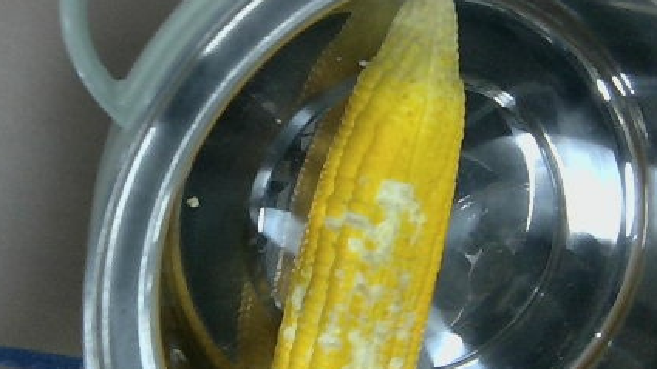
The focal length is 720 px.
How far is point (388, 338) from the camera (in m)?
0.237
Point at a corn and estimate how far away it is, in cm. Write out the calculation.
Location: (364, 280)
Edges: (308, 222), (442, 253)
Size in pixels = √((442 − 308)² + (253 − 222)²) = 138 px
Real size ≈ 4.6 cm
Distance = focal length × real size / size in pixels = 720 × 4.6 / 138 = 24.0 cm
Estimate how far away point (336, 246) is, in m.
0.237
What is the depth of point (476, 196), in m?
0.299
